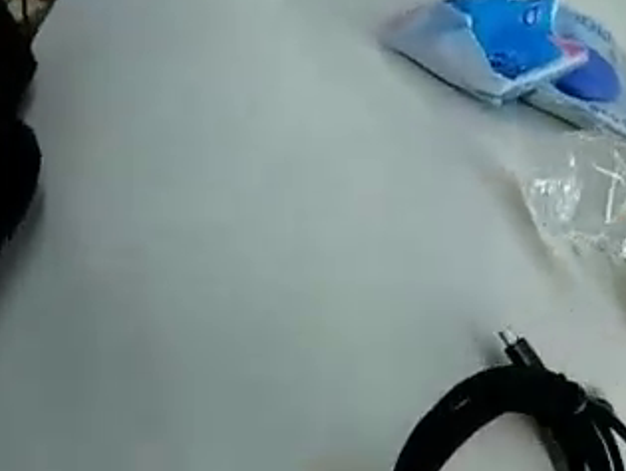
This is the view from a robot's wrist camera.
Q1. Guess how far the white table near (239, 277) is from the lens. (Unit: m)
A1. Around 0.168 m.

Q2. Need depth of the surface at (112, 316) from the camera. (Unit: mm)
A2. It's 156 mm away.

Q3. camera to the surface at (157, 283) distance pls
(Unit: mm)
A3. Close to 165 mm.

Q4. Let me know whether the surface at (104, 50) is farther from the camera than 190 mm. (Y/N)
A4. Y

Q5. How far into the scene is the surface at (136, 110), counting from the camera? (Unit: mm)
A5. 226 mm.

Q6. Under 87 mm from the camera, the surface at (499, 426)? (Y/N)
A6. N

